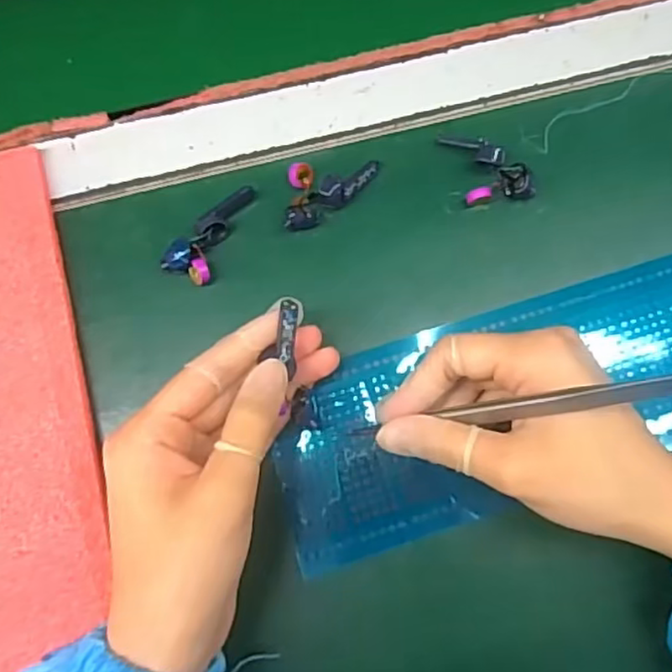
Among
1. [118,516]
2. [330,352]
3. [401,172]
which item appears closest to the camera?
[118,516]

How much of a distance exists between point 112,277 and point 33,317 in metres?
0.038

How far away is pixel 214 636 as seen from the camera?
249 mm

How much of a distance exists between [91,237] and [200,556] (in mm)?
169

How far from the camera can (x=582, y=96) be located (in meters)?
0.326

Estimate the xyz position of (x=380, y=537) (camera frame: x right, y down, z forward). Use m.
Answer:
(0.020, 0.085, 0.299)

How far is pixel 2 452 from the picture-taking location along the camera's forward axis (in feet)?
0.998

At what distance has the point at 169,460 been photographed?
0.822 ft

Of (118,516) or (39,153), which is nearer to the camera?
(118,516)

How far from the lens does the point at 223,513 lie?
0.240 meters

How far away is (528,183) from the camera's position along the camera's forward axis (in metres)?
0.310

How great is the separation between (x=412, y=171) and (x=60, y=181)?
6.82 inches

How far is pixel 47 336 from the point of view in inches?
12.23

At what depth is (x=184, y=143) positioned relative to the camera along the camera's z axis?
0.331m

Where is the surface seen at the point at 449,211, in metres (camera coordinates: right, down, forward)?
(0.056, -0.063, 0.319)

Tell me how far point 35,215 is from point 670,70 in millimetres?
329

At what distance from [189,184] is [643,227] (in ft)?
0.748

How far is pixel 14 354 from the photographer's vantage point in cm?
31.1

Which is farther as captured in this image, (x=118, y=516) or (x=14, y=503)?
(x=14, y=503)

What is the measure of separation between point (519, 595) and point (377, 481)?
0.248 ft

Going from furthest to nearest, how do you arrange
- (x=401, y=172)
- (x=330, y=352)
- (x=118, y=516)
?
(x=401, y=172) → (x=330, y=352) → (x=118, y=516)

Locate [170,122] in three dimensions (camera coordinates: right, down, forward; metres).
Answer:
(-0.084, -0.110, 0.335)

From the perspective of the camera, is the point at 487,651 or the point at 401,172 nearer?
the point at 487,651
